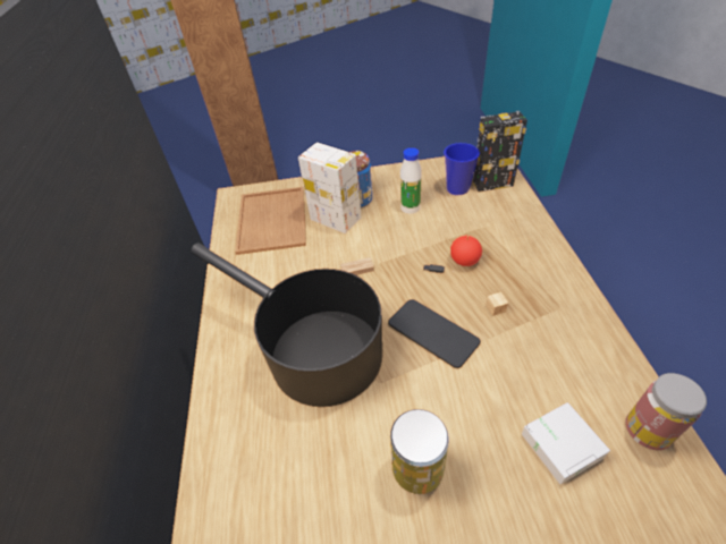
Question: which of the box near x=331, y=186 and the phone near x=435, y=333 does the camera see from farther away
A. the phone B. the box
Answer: B

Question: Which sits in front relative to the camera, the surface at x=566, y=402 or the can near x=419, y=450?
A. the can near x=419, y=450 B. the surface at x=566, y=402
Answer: A

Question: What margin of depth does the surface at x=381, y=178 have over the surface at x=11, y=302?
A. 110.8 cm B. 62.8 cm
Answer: B

